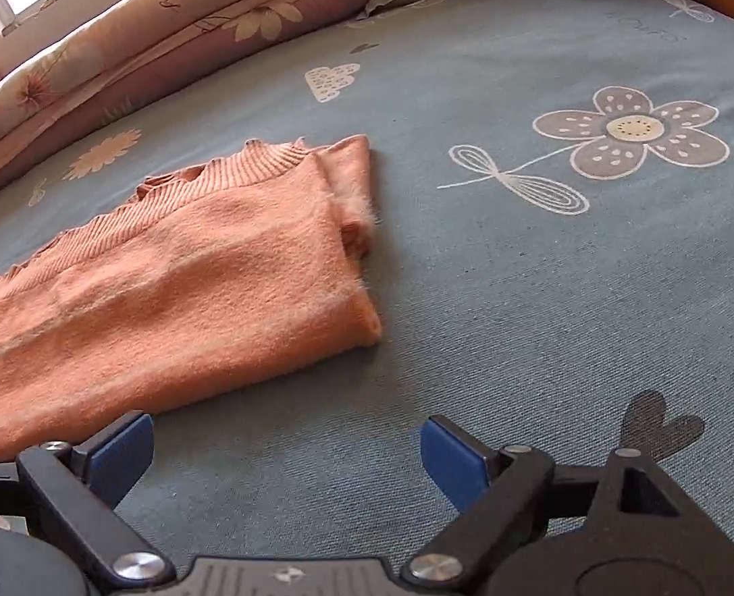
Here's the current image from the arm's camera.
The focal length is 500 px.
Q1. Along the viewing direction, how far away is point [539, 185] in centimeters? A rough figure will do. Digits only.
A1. 32

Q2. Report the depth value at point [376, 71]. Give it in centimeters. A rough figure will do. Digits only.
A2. 55

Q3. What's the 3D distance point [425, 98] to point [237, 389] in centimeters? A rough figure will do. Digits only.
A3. 34

